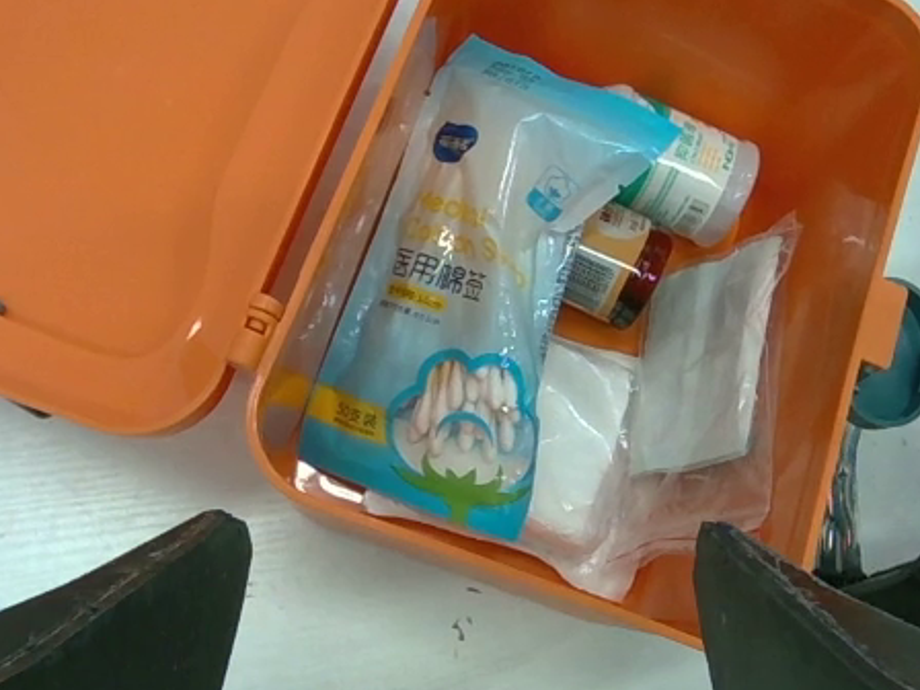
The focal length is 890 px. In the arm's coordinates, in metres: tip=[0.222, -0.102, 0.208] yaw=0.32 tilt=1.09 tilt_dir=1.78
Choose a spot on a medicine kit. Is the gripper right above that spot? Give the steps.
Medicine kit: at (13, 171)
Where the gripper would land: (373, 574)
Gap right in the picture ≈ -0.116 m
Gap up in the picture ≈ 0.113 m
Picture right, in the arm's axes = (cos(yaw), sin(yaw)) = (cos(0.32), sin(0.32)) = (0.949, 0.315)
Picture up, in the arm's axes = (-sin(yaw), cos(yaw)) = (-0.315, 0.949)
Move = gap right * picture right + gap up * picture up = -0.116 * (0.949, 0.315) + 0.113 * (-0.315, 0.949) = (-0.146, 0.071) m
New position = tip + move = (0.222, -0.102) + (-0.146, 0.071) = (0.076, -0.031) m
Length of the move = sqrt((-0.146)^2 + 0.071^2) = 0.162 m
Lined up (within 0.02 m)? 0.162 >= 0.02, so no
